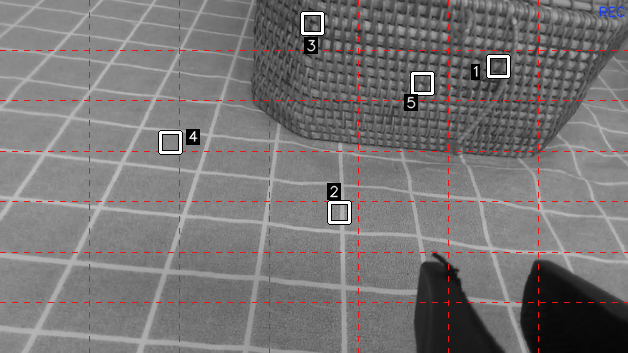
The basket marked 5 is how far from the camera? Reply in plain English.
The camera is separated from the basket marked 5 by 302 mm.
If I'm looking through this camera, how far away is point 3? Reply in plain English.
Point 3 lies at roughly 276 mm from the camera.
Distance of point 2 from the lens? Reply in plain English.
In camera coordinates, point 2 has a depth of 283 mm.
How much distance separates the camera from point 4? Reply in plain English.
Point 4 is at a depth of 309 mm.
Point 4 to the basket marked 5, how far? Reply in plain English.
From point 4 to the basket marked 5 it is 179 mm.
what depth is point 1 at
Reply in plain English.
Point 1 is at a depth of 293 mm.
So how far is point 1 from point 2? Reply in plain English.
Point 1 and point 2 sit about 142 mm from each other.
